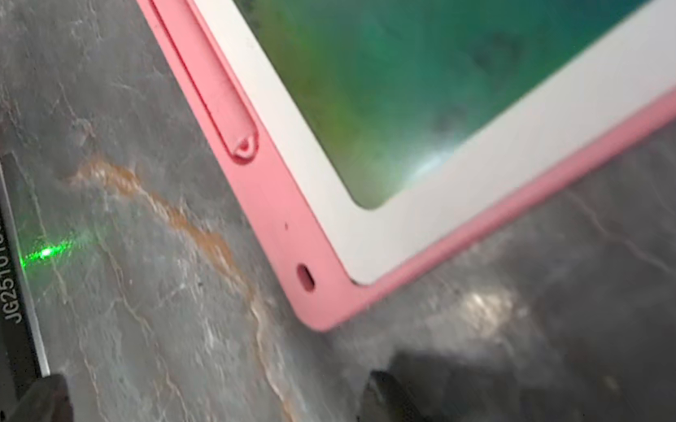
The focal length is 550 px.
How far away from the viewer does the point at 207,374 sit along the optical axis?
13.2 cm

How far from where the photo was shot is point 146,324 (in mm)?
143

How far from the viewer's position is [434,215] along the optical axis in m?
0.093

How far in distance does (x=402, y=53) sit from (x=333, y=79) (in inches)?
0.54

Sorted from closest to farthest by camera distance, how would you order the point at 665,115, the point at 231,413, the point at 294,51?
the point at 665,115 → the point at 294,51 → the point at 231,413

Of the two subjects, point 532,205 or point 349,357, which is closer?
point 532,205

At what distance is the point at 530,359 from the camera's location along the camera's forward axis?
90 mm

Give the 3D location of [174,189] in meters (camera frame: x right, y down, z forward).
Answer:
(-0.040, -0.005, 0.129)

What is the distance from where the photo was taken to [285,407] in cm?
11.9

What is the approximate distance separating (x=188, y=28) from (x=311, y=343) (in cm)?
6.7

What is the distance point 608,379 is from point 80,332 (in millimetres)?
138

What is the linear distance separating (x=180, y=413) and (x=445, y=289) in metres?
0.080

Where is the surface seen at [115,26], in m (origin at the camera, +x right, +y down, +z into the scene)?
(-0.060, -0.046, 0.133)

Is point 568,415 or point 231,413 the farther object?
point 231,413

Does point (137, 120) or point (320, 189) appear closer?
point (320, 189)

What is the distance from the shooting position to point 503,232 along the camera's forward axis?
0.290 feet

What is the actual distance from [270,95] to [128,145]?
5.3 centimetres

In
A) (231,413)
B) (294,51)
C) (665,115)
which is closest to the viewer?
(665,115)

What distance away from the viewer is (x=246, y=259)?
0.119m

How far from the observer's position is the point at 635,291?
3.19 inches

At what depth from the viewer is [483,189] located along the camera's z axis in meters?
0.088

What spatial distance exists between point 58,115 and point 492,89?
0.131 metres

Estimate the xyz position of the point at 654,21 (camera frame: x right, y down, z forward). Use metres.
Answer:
(0.037, -0.022, 0.073)
